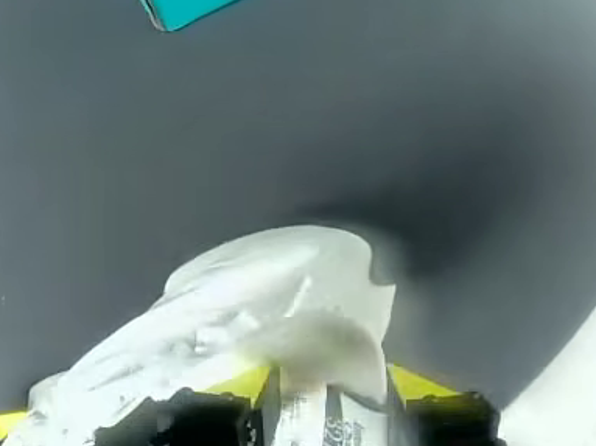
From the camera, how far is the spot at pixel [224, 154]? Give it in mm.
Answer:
186
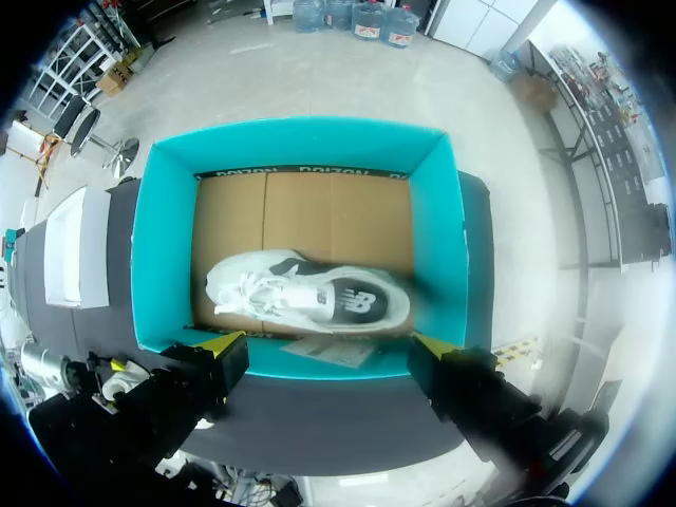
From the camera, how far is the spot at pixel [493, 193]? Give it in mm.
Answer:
386
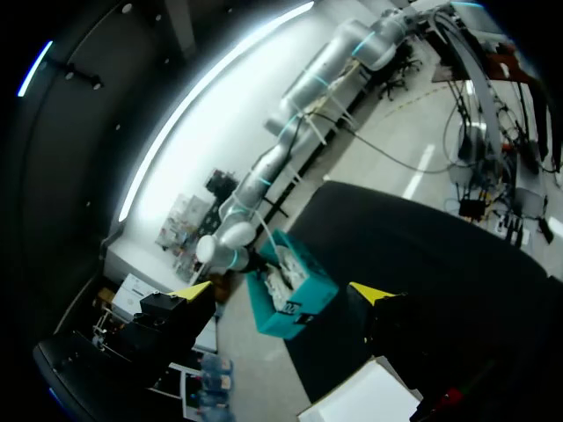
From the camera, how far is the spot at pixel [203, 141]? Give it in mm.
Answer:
2769
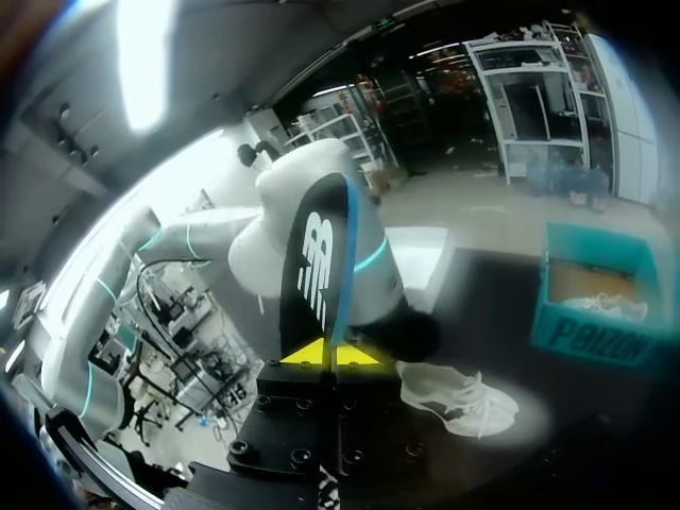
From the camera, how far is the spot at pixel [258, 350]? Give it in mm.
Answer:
780
